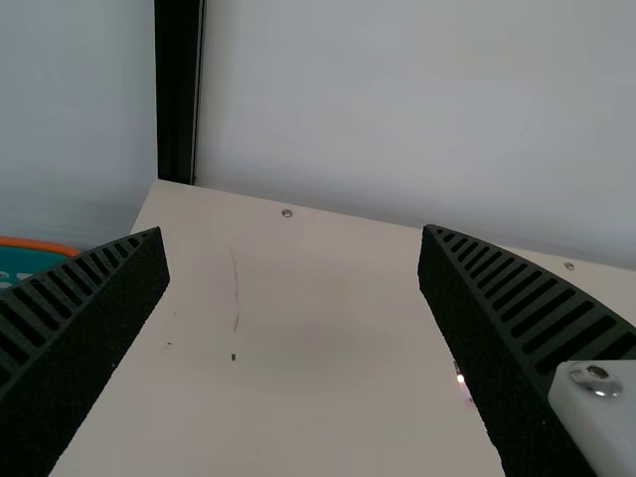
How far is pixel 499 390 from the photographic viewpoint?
0.264 feet

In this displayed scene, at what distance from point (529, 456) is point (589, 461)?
0.016 metres

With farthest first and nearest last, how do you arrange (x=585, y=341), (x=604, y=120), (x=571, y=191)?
(x=571, y=191) > (x=604, y=120) > (x=585, y=341)

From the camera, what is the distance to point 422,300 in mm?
466

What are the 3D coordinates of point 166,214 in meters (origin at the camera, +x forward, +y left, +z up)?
(0.452, 0.177, 0.021)

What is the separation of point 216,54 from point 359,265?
0.293 m

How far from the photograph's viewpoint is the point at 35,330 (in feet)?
0.260

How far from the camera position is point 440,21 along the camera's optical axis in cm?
40.9

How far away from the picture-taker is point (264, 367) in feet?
1.170

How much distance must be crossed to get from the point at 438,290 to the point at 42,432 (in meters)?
0.101

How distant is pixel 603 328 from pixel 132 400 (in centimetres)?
33.0

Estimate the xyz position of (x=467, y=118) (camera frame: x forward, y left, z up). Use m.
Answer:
(0.489, -0.189, 0.144)

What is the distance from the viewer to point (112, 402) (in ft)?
0.993

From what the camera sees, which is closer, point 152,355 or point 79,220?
point 152,355

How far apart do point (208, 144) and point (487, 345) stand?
47.6 cm

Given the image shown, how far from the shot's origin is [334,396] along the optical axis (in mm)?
355

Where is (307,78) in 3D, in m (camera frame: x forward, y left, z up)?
(0.446, 0.012, 0.178)

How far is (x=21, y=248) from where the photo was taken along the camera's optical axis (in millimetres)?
428

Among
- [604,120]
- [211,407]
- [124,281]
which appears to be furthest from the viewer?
[604,120]

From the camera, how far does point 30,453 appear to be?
7.3 centimetres

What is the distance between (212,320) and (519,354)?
0.338 metres

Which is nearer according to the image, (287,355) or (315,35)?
(287,355)

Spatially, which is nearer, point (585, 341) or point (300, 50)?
point (585, 341)
